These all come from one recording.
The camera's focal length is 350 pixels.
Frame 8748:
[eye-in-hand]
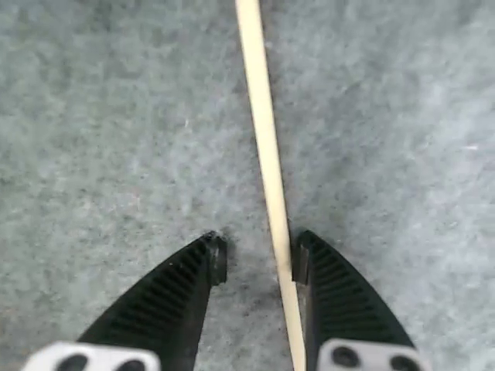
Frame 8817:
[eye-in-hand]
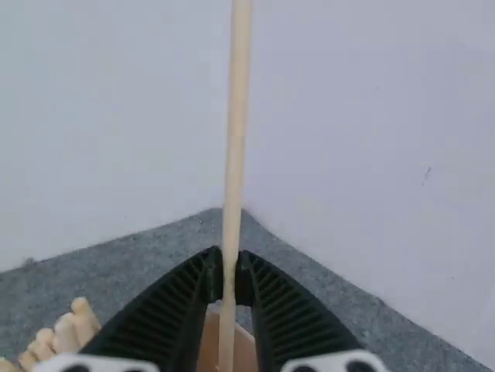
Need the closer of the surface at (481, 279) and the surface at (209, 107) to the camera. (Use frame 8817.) the surface at (481, 279)
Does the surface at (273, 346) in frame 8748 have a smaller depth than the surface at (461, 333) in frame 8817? yep
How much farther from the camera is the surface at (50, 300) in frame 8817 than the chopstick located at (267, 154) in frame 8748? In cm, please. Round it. 28 cm
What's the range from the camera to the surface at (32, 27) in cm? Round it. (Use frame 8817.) 35 cm
